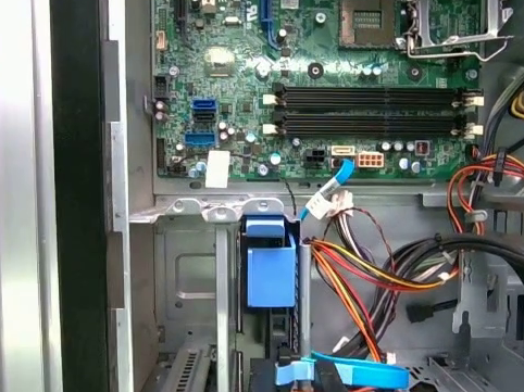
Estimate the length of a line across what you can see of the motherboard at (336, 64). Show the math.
Actual size ≈ 24.2 cm
Edge pixels: (154, 63), (479, 65)
Size in pixels = √((479 - 154)² + (65 - 63)²) = 325 px
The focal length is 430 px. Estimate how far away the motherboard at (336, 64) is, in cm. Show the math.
Depth = focal length · actual size / size in pixels = 430 · 24.2 / 325 = 32.0 cm
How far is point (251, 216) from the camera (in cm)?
18.4
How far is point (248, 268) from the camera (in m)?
0.184
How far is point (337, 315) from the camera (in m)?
0.345
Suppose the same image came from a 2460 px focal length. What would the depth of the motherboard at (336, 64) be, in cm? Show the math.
Depth = focal length · actual size / size in pixels = 2460 · 24.2 / 325 = 183.2 cm
